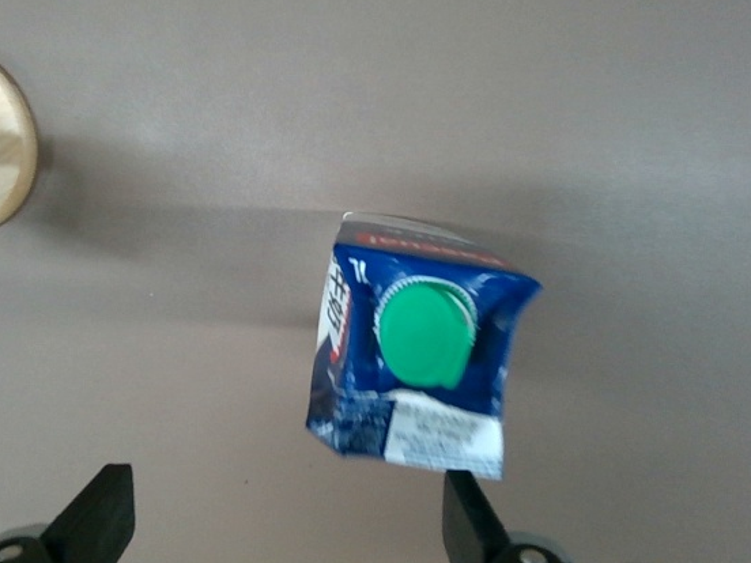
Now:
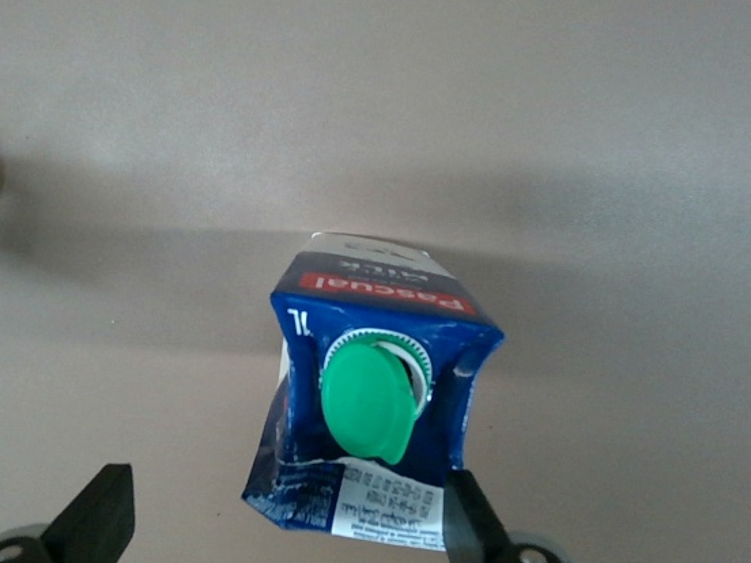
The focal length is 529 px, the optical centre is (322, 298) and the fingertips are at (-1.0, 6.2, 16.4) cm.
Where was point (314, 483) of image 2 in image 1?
[368, 415]
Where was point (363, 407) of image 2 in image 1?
[419, 341]
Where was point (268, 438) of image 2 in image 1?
[320, 384]
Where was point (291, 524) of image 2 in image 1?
[348, 451]
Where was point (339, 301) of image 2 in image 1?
[394, 253]
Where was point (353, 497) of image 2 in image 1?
[404, 428]
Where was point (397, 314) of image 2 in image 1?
[446, 266]
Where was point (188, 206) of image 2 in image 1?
[227, 185]
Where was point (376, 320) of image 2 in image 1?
[427, 270]
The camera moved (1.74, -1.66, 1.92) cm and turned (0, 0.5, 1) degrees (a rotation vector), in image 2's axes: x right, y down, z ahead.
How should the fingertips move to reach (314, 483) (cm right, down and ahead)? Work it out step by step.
Same point in image 1: (368, 415)
Lens distortion: small
Without the rotation = (368, 415) rotated by (0, -0.5, -1) degrees = (365, 414)
Disparity in y = 414 - 483 = -69 px
Pixels from centre = 414 - 298 = 116 px
Depth = (focal length * move down - pixels from centre * move ahead) / disparity = (529 * (-1.66) - 116 * 1.92) / (-69) = (-878.14 - 222.72) / (-69) = -1100.86 / (-69) = 16.0 cm
Right of the camera = (x - centre x) * depth / focal length = (314 - 322) * 16.0 / 529 = -0.2 cm
Down from the camera = (y - centre y) * depth / focal length = (483 - 298) * 16.0 / 529 = 5.6 cm
Offset = (right, down, depth) - fingertips = (-0.2, 5.6, 16.0) - (-1.0, 6.2, 16.4) = (0.8, -0.6, -0.4) cm
Is that point where the fingertips would close? yes
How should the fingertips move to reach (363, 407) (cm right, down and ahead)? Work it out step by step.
Same point in image 1: (419, 341)
Lens distortion: small
Without the rotation = (419, 341) rotated by (0, -0.5, -1) degrees = (415, 339)
Disparity in y = 339 - 407 = -68 px
Pixels from centre = 339 - 298 = 41 px
Depth = (focal length * move down - pixels from centre * move ahead) / disparity = (529 * (-1.66) - 41 * 1.92) / (-68) = (-878.14 - 78.72) / (-68) = -956.86 / (-68) = 14.1 cm
Right of the camera = (x - centre x) * depth / focal length = (363 - 322) * 14.1 / 529 = 1.1 cm
Down from the camera = (y - centre y) * depth / focal length = (407 - 298) * 14.1 / 529 = 2.9 cm
Offset = (right, down, depth) - fingertips = (1.1, 2.9, 14.1) - (-1.0, 6.2, 16.4) = (2.1, -3.3, -2.3) cm
Is that point where the fingertips would close? no
